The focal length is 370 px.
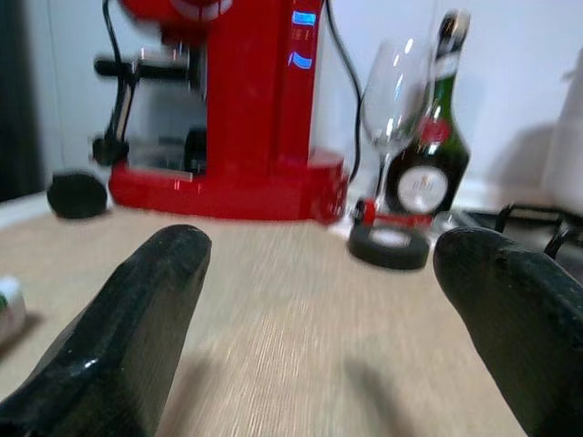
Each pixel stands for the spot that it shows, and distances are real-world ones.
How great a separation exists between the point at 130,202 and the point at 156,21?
17.9cm

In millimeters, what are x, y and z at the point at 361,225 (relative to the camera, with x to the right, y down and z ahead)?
(67, 11, 346)

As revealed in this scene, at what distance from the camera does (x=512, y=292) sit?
0.234ft

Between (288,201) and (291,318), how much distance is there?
16.5cm

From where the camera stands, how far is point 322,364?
0.574ft

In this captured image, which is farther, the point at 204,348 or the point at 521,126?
the point at 521,126

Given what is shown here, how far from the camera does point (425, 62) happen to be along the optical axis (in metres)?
0.397

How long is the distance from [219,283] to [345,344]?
94 mm

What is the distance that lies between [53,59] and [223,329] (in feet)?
2.021

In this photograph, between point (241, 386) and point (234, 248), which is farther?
point (234, 248)

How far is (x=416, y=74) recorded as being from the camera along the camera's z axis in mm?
397

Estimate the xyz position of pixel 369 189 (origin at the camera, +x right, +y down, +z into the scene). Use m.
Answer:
(0.102, -0.031, 0.471)

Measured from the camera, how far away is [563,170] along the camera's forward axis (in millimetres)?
365

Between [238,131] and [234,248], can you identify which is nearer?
[234,248]

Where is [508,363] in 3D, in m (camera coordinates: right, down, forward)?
(0.046, 0.031, 0.075)

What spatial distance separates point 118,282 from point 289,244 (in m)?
0.251

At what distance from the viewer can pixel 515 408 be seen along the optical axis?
0.248ft

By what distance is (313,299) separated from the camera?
23.1 cm

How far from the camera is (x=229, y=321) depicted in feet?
0.658

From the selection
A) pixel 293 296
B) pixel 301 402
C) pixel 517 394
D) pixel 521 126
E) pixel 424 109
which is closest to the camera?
pixel 517 394

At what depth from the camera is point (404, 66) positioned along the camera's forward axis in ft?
1.276

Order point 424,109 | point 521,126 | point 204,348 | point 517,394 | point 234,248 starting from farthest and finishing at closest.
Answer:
point 521,126 → point 424,109 → point 234,248 → point 204,348 → point 517,394

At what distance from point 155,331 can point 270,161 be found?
299 mm
